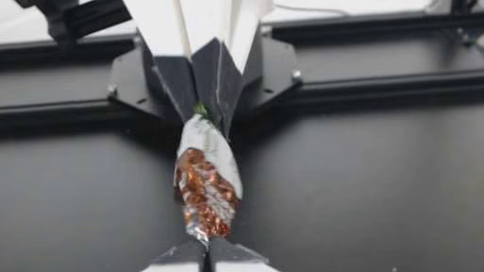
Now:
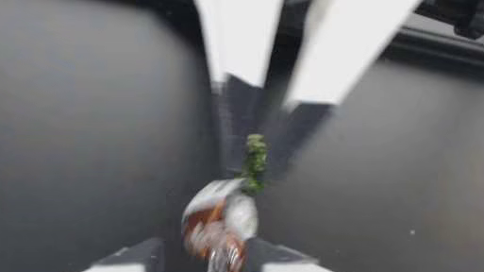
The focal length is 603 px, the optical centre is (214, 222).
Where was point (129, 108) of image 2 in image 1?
[107, 228]
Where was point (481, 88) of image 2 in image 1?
[430, 114]
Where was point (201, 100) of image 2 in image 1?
[171, 202]
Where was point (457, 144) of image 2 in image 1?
[418, 174]
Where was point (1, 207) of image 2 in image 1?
out of view
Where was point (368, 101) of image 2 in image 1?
[326, 158]
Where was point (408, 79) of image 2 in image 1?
[359, 127]
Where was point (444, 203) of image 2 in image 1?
[419, 234]
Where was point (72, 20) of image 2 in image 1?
[41, 163]
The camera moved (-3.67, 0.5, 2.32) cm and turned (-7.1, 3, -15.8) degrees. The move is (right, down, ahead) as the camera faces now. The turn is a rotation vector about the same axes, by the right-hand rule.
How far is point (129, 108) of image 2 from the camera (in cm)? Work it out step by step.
In image 1: (107, 228)
Lens distortion: small
Without the rotation = (107, 228) rotated by (7.1, -3, 15.8) degrees = (86, 119)
Parallax in x = 86 - 129 = -43 px
Pixels from centre = 86 - 214 = -128 px
Depth = (focal length * move right - pixels from centre * move ahead) / parallax = (603 * (-3.67) - (-128) * 2.32) / (-43) = (-2213.01 - (-296.96)) / (-43) = -1916.05 / (-43) = 44.6 cm
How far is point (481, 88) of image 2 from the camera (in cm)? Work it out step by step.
In image 1: (430, 114)
Lens distortion: small
Without the rotation = (430, 114) rotated by (7.1, -3, 15.8) degrees = (431, 98)
Parallax in x = 431 - 481 = -50 px
Pixels from centre = 431 - 214 = 217 px
Depth = (focal length * move right - pixels from centre * move ahead) / parallax = (603 * (-3.67) - 217 * 2.32) / (-50) = (-2213.01 - 503.44) / (-50) = -2716.45 / (-50) = 54.3 cm
